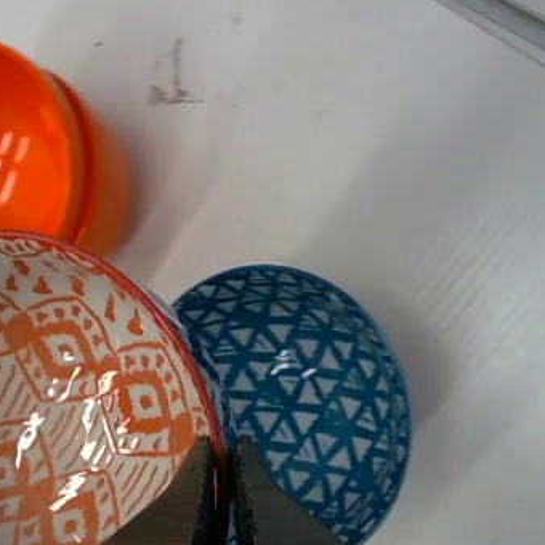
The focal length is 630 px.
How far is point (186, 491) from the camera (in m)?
0.110
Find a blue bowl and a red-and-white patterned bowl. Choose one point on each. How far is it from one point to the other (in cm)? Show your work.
Blue bowl: at (303, 363), depth ≈ 24.6 cm
Red-and-white patterned bowl: at (32, 403), depth ≈ 18.5 cm
Difference in the image plane ≈ 8.7 cm
Depth difference = 24.6 − 18.5 = 6.1 cm
Distance = √(difference in the image plane² + depth difference²) = √(8.7² + 6.1²) = 10.6 cm
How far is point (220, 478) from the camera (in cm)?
13.2
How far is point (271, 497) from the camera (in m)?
0.106
